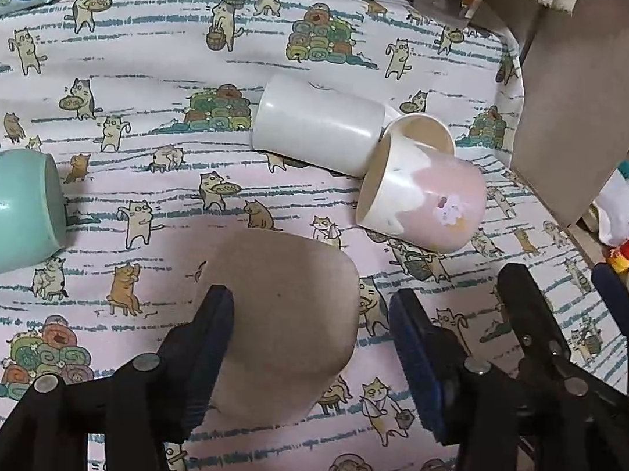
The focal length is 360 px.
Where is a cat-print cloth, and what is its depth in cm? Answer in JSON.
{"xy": [140, 75], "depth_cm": 30.6}
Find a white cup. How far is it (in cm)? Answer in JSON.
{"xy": [421, 196], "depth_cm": 25.7}
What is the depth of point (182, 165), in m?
0.327
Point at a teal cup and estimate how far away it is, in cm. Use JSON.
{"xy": [8, 237], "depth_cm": 17.2}
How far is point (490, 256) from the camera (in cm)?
32.4
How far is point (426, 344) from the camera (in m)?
0.086
